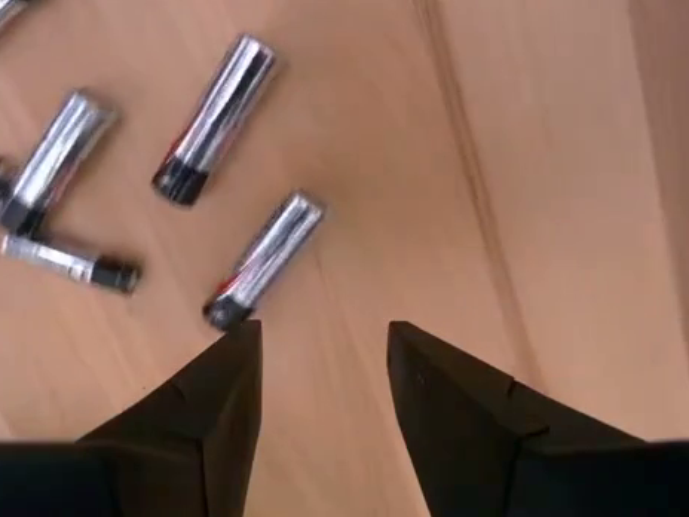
1. Looking at this picture, how long is the silver Energizer battery @ (230, 97)? Report lengths in millimetres. Tell me briefly.
Approximately 49 millimetres.
2. From the camera, how far is the silver Energizer battery @ (230, 97)? Report lengths in millimetres. Tell me briefly.
About 128 millimetres.
3. Tell me the width of the silver Energizer battery @ (230, 97) in the real world. Report lengths in millimetres. Tell me briefly.
That'd be about 12 millimetres.
